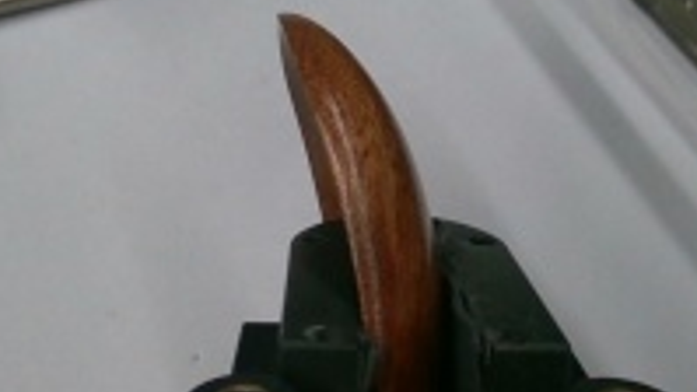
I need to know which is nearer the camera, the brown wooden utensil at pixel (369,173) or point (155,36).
the brown wooden utensil at pixel (369,173)
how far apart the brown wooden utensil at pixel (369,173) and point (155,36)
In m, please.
0.138 metres
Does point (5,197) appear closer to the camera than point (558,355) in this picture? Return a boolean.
false
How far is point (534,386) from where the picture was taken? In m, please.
0.071 metres
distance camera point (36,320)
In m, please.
0.164 metres
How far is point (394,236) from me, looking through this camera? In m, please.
0.082 metres
